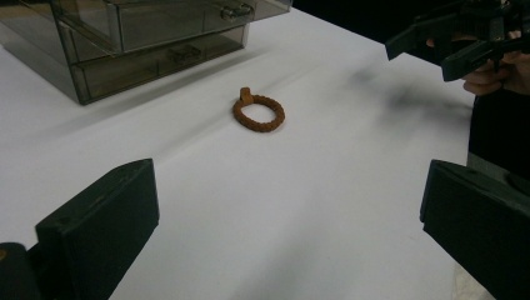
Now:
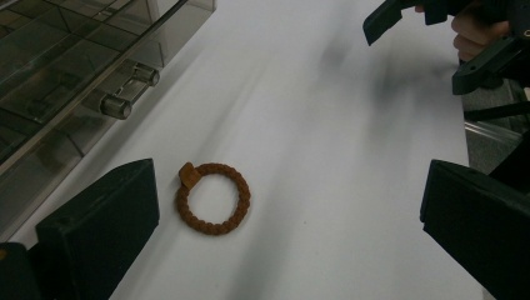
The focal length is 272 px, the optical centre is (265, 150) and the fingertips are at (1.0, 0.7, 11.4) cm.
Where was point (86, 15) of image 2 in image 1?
out of view
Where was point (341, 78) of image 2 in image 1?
[365, 88]
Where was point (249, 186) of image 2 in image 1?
[285, 115]
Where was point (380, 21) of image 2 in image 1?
[399, 43]
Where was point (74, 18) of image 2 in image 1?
out of view
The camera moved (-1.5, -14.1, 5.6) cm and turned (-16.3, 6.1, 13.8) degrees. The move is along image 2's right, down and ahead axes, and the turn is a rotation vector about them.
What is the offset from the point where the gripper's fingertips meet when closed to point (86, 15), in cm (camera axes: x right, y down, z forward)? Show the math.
In image 1: out of view, so can't triangulate
Depth by eye ≈ 17.2 cm
Right of the camera = (x - centre x) * depth / focal length = (86 - 265) * 17.2 / 272 = -11.3 cm
Down from the camera = (y - centre y) * depth / focal length = (15 - 150) * 17.2 / 272 = -8.5 cm
Offset = (right, down, depth) - fingertips = (-11.3, -8.5, 17.2) - (1.0, 0.7, 11.4) = (-12.3, -9.2, 5.8) cm
Would closing now pinch that exact spot? no
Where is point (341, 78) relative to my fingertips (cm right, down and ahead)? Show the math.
In image 1: (365, 88)
Lens distortion: small
With the camera's turn undone = (365, 88) rotated by (16.3, -6.1, -13.8) degrees = (315, -19)
Disparity in y = -19 - 78 = -97 px
Pixels from centre = -19 - 150 = -169 px
Depth = (focal length * move down - pixels from centre * move ahead) / disparity = (272 * (-14.1) - (-169) * 5.6) / (-97) = (-3835.2 - (-946.4)) / (-97) = -2888.8 / (-97) = 29.8 cm
Right of the camera = (x - centre x) * depth / focal length = (341 - 265) * 29.8 / 272 = 8.3 cm
Down from the camera = (y - centre y) * depth / focal length = (78 - 150) * 29.8 / 272 = -7.9 cm
Offset = (right, down, depth) - fingertips = (8.3, -7.9, 29.8) - (1.0, 0.7, 11.4) = (7.3, -8.6, 18.4) cm
Would closing now pinch that exact spot? no
